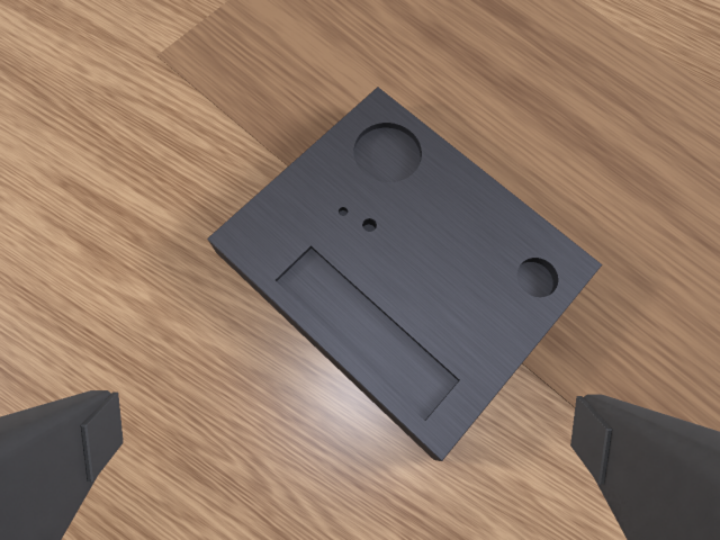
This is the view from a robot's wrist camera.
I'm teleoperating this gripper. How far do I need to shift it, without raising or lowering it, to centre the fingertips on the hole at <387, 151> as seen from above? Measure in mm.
169 millimeters.
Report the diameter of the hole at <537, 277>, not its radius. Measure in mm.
24 millimeters.
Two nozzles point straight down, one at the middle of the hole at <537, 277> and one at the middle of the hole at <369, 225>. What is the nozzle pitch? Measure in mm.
103 millimeters.
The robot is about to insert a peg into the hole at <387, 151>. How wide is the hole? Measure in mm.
43 millimeters.
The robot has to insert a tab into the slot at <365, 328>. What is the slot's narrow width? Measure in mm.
29 millimeters.
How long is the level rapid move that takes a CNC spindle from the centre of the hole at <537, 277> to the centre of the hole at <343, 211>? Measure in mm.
120 millimeters.
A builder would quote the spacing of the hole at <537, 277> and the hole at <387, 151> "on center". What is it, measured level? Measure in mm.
118 millimeters.
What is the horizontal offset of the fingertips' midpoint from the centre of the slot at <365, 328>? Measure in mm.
56 millimeters.
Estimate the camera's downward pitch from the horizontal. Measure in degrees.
71 deg.
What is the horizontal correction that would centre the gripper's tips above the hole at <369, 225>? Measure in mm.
118 millimeters.
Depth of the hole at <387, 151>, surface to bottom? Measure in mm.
6 millimeters.
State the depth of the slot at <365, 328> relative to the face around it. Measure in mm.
4 millimeters.
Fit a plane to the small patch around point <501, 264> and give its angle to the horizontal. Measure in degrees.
0 deg.
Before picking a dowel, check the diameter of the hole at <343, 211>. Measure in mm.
6 millimeters.
